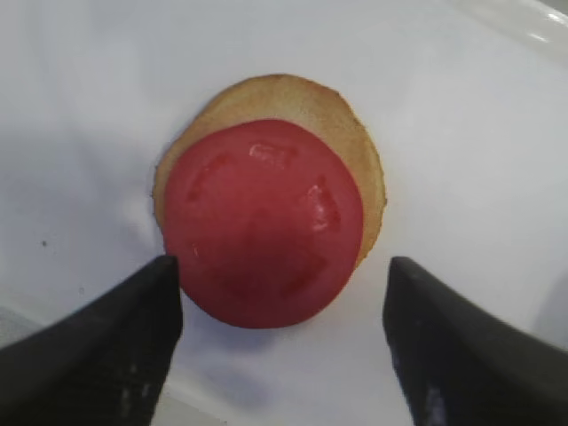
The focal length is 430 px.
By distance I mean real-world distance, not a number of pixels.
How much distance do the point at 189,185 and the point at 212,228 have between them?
0.063 ft

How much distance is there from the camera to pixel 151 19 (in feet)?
0.609

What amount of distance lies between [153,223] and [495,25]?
6.69 inches

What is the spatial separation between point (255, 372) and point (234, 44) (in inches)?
5.89

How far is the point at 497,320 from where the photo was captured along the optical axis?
0.280 ft

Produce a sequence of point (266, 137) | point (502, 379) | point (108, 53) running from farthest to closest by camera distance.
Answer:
point (108, 53) → point (266, 137) → point (502, 379)

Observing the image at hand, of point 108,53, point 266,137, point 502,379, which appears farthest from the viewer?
point 108,53

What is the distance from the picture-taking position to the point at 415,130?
189 mm

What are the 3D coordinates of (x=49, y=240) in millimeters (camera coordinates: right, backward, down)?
(-109, -200, 19)

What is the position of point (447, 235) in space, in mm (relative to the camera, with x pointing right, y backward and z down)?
(72, -194, 16)

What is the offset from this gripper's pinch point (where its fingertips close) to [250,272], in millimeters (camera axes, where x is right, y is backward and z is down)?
(-14, -47, 4)

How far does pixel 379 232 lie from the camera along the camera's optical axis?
0.596 feet

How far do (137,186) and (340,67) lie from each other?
104 mm

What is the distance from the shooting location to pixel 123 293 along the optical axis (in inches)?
3.69

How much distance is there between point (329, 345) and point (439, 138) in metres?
0.107

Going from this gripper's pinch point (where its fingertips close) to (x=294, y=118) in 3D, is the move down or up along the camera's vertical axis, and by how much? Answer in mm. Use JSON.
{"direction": "up", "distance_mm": 58}

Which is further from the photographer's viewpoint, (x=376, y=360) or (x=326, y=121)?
(x=376, y=360)

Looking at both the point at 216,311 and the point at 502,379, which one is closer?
the point at 502,379

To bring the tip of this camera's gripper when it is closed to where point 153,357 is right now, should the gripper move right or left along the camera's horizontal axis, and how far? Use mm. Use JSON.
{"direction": "left", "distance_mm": 30}

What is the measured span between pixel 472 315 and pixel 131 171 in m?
0.156

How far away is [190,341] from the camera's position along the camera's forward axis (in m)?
0.205

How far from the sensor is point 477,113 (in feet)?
0.613

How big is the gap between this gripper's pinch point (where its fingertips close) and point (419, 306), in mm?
40

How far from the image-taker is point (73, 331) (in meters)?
0.077

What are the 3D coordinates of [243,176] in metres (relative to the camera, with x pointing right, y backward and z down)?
(-0.017, -0.167, -0.009)

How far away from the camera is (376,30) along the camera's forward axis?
0.183 metres

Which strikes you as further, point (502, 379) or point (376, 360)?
point (376, 360)
